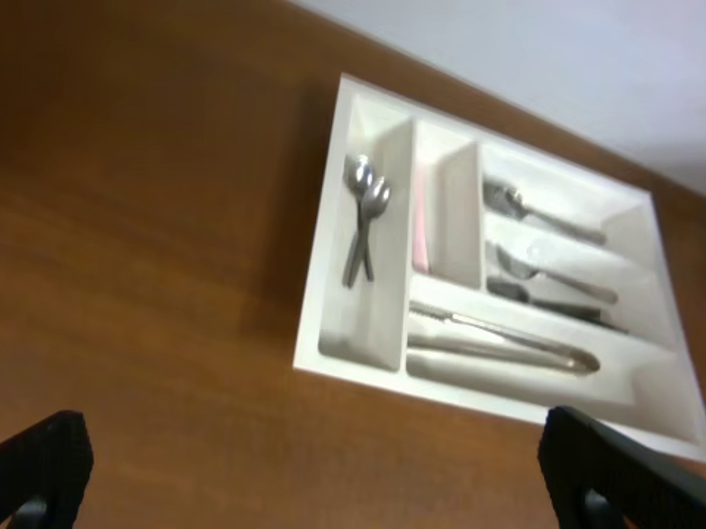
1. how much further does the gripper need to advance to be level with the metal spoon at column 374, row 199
Approx. 417 mm.
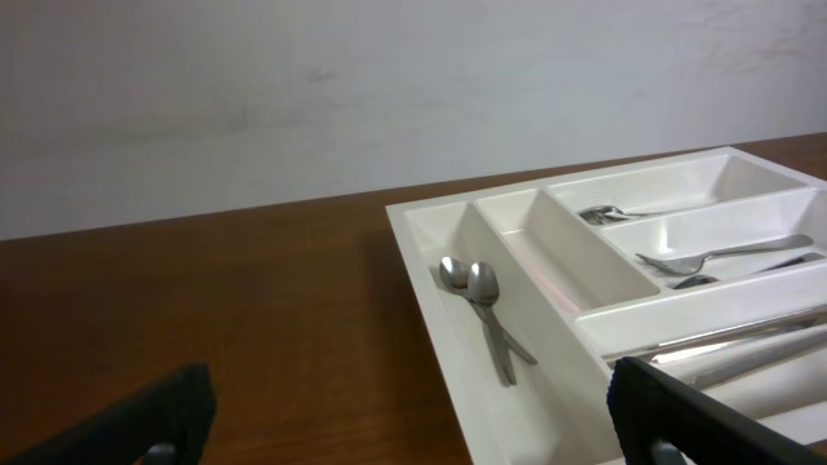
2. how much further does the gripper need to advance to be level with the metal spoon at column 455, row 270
Approx. 273 mm.
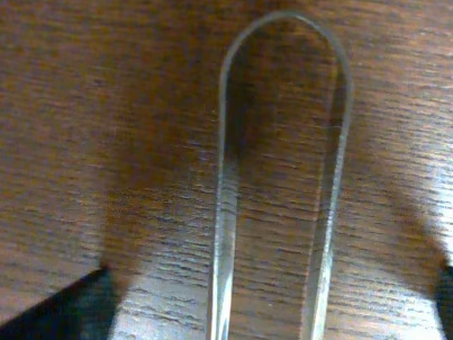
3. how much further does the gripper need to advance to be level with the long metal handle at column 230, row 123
Approx. 5 mm.
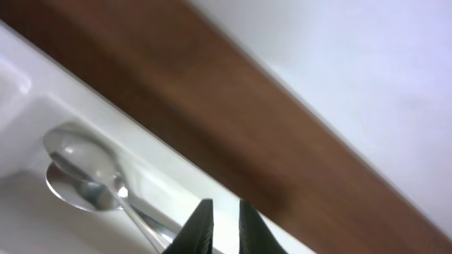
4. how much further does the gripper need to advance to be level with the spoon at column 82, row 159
Approx. 92 mm.
